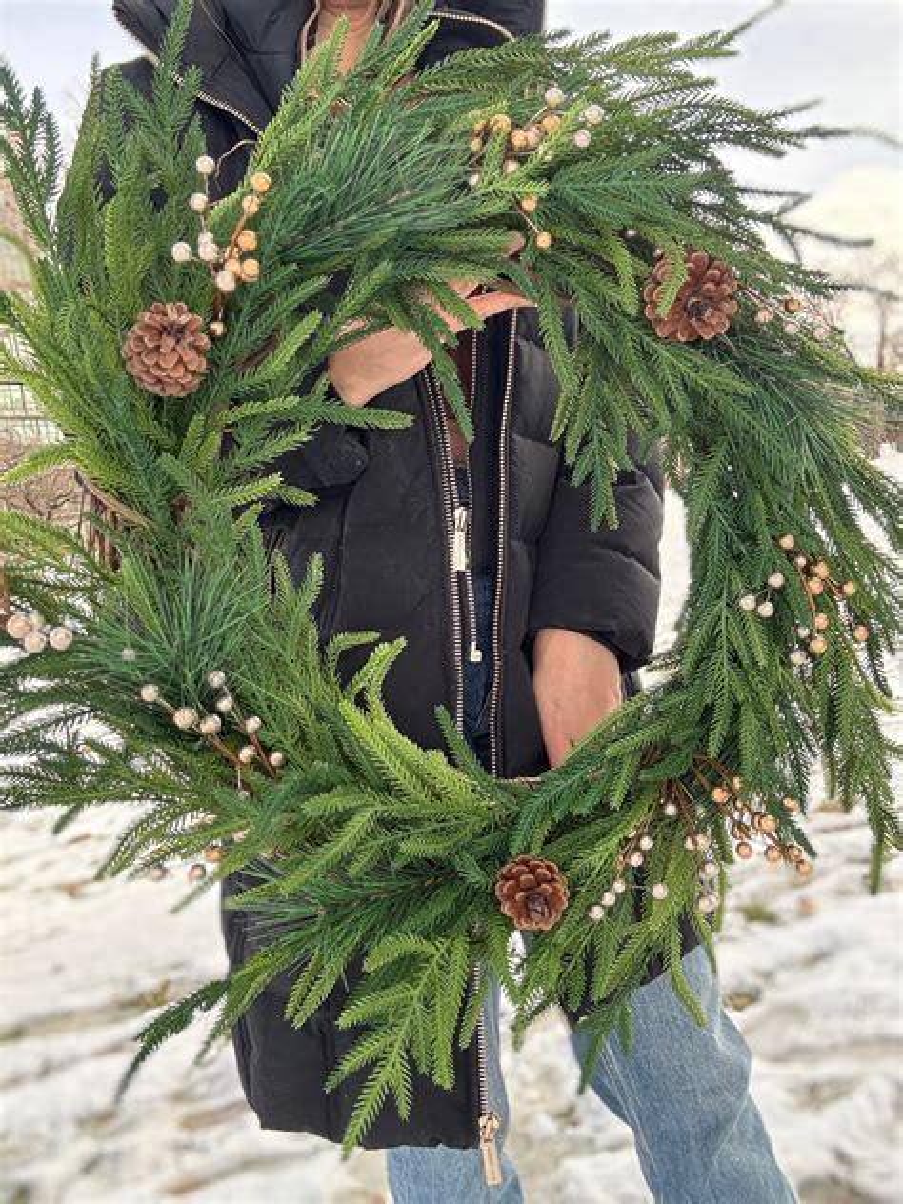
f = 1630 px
Can I get the width of the brown pinecone at (694, 300)?
[1] 4.1 centimeters
[2] 6.3 centimeters
[3] 9.7 centimeters
[4] 15.0 centimeters
2
Where along the depth axis is the jacket zipper at (458, 648), counting from the camera?
[1] 55.7 centimeters
[2] 121.0 centimeters
2
How far does the camera sit from the brown pinecone at (694, 300)?
[1] 52.1 centimeters
[2] 108.5 centimeters
2
